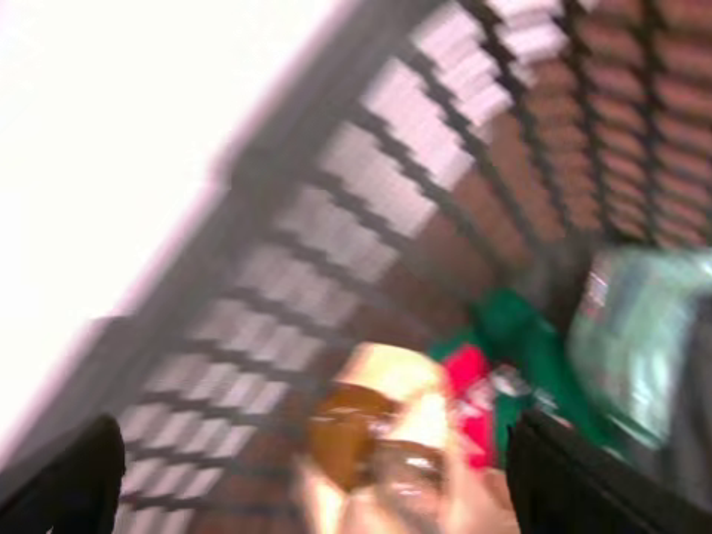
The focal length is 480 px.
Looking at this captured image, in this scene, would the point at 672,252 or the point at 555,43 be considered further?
the point at 672,252

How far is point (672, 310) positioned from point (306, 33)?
276 millimetres

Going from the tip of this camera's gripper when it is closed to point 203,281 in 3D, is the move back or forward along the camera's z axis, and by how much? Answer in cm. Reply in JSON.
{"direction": "forward", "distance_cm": 13.8}

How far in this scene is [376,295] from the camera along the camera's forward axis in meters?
0.310

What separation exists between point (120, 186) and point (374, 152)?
12.5 centimetres

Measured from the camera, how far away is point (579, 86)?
0.248 meters

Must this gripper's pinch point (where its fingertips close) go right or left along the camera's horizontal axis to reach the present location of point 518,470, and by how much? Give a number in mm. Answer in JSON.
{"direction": "right", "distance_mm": 37}

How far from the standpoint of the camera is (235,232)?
9.02 inches

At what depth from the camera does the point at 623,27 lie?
0.205 metres

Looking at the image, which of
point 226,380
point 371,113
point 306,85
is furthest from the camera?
point 226,380

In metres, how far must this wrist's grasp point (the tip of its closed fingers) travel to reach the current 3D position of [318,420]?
0.237

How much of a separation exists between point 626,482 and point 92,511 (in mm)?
84

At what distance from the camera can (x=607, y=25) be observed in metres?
0.209

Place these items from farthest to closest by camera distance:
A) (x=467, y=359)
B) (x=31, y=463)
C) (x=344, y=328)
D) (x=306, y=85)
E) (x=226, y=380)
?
1. (x=467, y=359)
2. (x=344, y=328)
3. (x=226, y=380)
4. (x=306, y=85)
5. (x=31, y=463)

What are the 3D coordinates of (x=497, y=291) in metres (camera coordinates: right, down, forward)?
(0.104, 0.018, 0.361)

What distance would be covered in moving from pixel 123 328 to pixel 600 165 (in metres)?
0.280

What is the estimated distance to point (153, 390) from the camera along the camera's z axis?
9.73 inches

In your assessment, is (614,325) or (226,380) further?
(614,325)

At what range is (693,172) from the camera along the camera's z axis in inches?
9.66

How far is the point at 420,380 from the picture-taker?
0.941 feet

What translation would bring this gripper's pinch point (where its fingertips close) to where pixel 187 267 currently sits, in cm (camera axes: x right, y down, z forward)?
(-7.4, -3.4, 13.2)

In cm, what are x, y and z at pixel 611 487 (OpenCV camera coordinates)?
(3.4, 2.9, 6.5)

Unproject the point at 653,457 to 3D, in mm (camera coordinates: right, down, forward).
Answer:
(180, 116, 301)

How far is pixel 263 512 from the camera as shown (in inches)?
13.98

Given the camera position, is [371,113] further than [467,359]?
No

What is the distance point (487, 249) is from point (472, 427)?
0.405 ft

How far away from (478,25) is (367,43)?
58 mm
